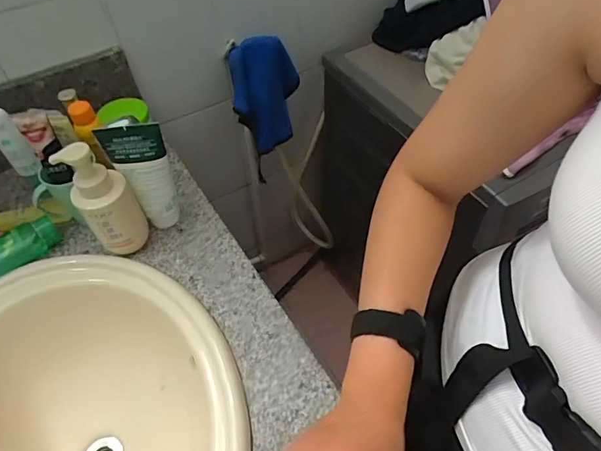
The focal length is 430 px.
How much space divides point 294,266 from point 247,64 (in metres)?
0.87

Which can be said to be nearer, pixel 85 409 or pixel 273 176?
pixel 85 409

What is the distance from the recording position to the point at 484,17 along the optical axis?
81.9 centimetres

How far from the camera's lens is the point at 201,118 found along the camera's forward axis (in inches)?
38.95

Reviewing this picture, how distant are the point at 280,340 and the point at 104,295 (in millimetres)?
311

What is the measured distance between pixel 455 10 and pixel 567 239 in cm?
74.7

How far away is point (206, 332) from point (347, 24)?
0.80 m

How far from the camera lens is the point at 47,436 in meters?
0.63

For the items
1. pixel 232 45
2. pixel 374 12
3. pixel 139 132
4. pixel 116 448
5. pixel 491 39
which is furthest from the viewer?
pixel 374 12

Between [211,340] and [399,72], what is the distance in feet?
2.33

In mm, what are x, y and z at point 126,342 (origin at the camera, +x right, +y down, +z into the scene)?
(-287, 194, 719)

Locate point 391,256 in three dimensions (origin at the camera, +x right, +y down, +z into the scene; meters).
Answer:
(0.086, 0.029, 0.403)

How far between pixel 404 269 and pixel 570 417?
0.542 feet

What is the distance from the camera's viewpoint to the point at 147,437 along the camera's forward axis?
0.69m

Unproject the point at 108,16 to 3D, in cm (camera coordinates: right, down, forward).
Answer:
(-33.0, -36.0, 73.8)

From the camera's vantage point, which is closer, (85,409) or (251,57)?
(85,409)

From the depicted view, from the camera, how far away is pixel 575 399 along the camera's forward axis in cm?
29.7

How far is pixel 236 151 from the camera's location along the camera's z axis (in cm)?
112.9

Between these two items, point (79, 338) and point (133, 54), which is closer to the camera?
point (79, 338)

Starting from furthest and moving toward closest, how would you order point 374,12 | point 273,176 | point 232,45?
point 273,176 → point 374,12 → point 232,45

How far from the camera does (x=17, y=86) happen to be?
2.356 ft

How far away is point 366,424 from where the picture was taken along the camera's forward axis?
0.32 m

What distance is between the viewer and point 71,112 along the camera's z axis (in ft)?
2.18
